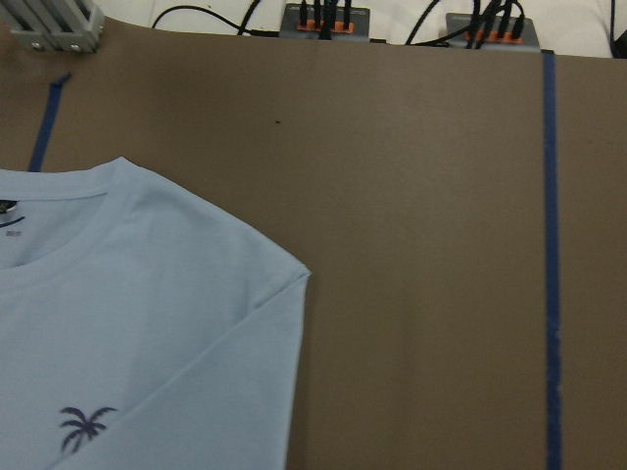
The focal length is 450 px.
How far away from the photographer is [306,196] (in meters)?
0.359

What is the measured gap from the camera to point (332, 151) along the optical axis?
368 mm

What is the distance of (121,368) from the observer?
32.8 centimetres

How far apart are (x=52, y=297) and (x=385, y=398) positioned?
25.8cm

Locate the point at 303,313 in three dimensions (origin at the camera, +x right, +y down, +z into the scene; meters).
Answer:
(-0.009, 0.060, 0.336)

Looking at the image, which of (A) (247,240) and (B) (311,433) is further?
(A) (247,240)

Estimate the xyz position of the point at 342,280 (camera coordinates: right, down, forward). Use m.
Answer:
(0.021, 0.036, 0.342)

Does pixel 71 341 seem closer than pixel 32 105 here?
Yes

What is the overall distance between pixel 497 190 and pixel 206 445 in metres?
0.287

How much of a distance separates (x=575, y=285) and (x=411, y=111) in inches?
7.27

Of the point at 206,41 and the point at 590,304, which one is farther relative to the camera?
the point at 206,41

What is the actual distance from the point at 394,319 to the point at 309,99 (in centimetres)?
19.3

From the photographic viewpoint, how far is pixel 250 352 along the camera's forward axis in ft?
1.082

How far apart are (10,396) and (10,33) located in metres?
0.310

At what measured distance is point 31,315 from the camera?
0.339 metres

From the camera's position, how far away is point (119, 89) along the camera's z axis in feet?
1.263

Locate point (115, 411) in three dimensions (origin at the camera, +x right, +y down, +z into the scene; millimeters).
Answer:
(-142, 127, 321)

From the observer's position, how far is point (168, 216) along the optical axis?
356mm

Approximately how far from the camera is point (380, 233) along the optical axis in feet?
1.148

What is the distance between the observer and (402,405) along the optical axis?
31.9 cm

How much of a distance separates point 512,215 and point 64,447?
0.369 metres
